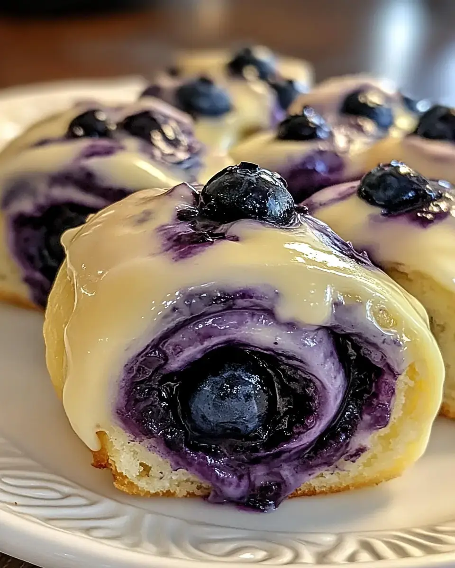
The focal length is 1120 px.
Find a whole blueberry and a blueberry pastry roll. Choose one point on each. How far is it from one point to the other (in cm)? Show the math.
Whole blueberry: pixel (247, 196), depth: about 18.1 cm
Blueberry pastry roll: pixel (238, 347), depth: about 17.3 cm
Offset in the image plane: about 2.4 cm
Depth offset = 18.1 - 17.3 = 0.8 cm
Straight-line distance = sqrt(offset in the image plane^2 + depth offset^2) = sqrt(2.4^2 + 0.8^2) = 2.5 cm
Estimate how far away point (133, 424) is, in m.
0.18
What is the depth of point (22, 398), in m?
0.20
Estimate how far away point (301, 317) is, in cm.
16.9
